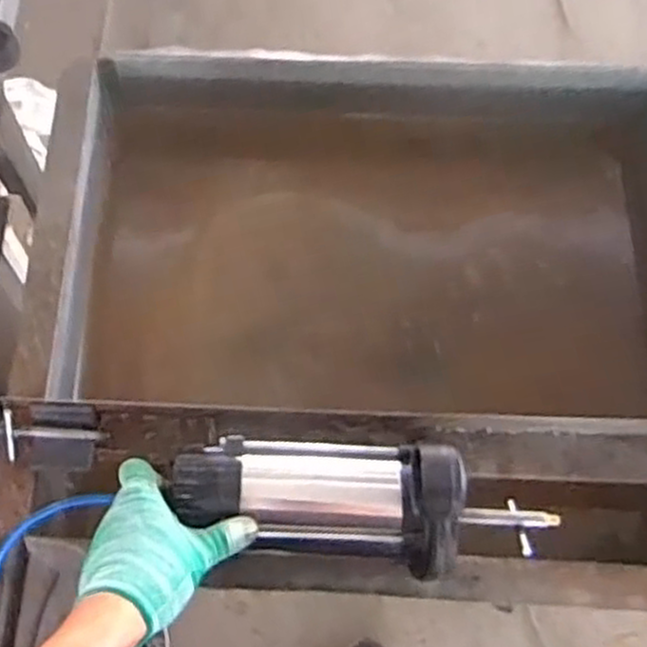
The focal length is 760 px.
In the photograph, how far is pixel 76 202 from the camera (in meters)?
0.809

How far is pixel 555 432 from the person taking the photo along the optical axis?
0.766 metres

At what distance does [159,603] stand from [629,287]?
29.51 inches

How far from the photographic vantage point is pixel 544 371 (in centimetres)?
101.6

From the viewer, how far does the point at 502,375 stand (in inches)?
39.61

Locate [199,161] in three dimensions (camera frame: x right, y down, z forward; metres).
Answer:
(-0.177, -0.230, 1.042)

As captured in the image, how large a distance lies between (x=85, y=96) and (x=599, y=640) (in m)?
1.214

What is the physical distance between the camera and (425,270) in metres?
1.001

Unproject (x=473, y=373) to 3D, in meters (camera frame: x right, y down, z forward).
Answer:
(0.183, 0.060, 0.994)

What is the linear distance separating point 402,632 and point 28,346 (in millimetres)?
915

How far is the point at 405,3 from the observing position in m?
1.833

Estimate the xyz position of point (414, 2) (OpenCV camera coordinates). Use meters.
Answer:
(0.213, -0.781, 1.836)

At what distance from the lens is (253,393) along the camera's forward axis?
891 millimetres

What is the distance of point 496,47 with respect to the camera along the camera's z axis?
6.002 ft

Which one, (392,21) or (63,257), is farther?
(392,21)

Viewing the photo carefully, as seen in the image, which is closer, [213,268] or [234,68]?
[234,68]

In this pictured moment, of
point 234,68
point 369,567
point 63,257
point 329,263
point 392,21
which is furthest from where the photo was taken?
point 392,21

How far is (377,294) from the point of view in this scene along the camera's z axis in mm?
974

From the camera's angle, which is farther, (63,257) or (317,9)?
(317,9)

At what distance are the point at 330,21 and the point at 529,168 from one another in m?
1.026

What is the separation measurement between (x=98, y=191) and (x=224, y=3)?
1115mm

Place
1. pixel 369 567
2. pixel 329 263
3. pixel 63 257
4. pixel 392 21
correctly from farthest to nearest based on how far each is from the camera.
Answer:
pixel 392 21, pixel 329 263, pixel 63 257, pixel 369 567

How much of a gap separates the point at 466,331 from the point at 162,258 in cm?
40.5
